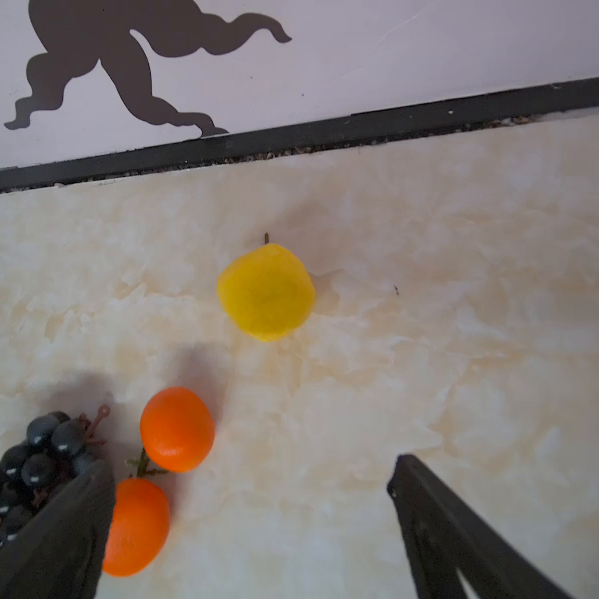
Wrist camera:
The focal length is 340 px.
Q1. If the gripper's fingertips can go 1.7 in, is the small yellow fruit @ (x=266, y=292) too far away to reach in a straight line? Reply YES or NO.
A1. YES

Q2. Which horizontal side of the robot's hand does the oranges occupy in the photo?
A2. left

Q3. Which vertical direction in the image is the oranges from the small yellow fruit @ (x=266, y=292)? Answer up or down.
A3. down

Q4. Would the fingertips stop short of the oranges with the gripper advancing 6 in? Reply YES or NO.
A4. NO

